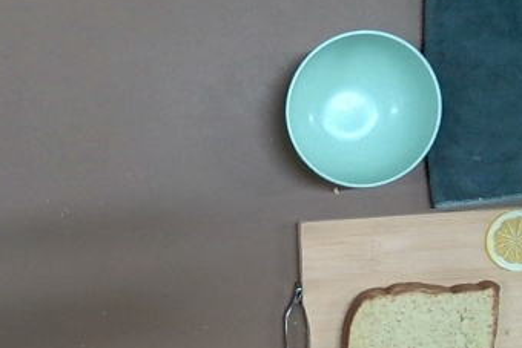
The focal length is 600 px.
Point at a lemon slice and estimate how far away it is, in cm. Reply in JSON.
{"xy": [519, 239], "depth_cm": 55.7}
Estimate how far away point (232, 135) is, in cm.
56.3
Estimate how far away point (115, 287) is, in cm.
58.3
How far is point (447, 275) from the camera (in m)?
0.567
